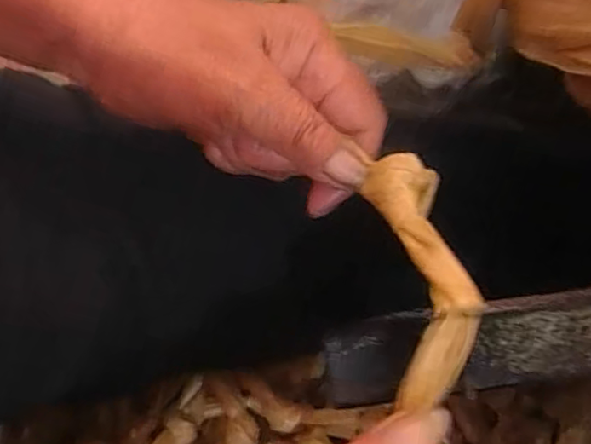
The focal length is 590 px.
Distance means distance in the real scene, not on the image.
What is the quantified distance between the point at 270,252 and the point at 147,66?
0.410 ft

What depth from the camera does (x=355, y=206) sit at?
298 mm

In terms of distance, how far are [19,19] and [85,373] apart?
0.644ft

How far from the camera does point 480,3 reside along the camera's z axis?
0.851ft

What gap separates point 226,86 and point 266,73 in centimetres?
1.8

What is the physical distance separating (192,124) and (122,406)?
0.747ft

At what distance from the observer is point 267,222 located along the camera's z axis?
0.995 feet

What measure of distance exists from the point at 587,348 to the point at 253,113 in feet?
0.480

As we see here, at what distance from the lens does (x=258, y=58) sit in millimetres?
214

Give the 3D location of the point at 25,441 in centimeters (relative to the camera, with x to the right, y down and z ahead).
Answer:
(-19.4, 15.7, 42.7)

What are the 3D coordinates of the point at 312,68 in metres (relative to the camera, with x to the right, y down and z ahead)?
(0.007, -0.058, 0.226)

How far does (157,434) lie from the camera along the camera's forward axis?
0.384 metres

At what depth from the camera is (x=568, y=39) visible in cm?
22.1

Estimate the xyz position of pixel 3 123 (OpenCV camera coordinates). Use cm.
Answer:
(-14.9, -5.1, 30.6)

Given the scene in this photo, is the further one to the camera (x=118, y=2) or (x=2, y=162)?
(x=2, y=162)

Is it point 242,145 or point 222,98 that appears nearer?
point 222,98

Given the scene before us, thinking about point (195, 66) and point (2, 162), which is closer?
point (195, 66)

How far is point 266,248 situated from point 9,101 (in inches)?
6.17

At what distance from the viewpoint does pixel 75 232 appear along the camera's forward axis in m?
0.292

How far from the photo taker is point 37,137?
302 millimetres

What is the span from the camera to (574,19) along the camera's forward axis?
0.697ft

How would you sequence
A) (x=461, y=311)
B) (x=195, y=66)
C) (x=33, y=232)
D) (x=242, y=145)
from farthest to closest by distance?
(x=33, y=232), (x=242, y=145), (x=195, y=66), (x=461, y=311)

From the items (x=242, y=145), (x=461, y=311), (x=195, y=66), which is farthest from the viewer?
(x=242, y=145)
